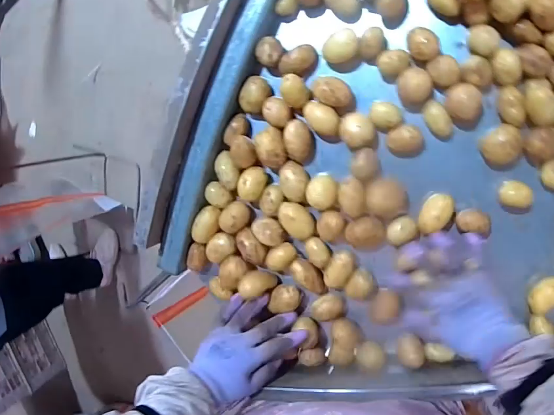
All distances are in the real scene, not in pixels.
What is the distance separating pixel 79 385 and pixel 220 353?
1.485 metres

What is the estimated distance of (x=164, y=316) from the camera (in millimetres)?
763

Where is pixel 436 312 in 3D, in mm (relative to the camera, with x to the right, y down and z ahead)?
(197, 135, 469)

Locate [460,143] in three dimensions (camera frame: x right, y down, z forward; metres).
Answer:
(0.234, -0.084, 0.477)

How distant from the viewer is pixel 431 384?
1.523 ft

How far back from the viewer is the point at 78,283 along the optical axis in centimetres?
145.5

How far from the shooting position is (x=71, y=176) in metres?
1.434

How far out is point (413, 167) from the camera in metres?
0.508

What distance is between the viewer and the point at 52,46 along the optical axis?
145.4 cm

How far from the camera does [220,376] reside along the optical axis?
1.610 feet

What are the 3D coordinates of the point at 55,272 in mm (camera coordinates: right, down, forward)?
(-928, 259, 1460)

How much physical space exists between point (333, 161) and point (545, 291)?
0.338 m

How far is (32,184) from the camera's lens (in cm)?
143.9

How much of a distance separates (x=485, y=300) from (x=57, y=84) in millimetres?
1682

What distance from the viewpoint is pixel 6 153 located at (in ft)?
4.767
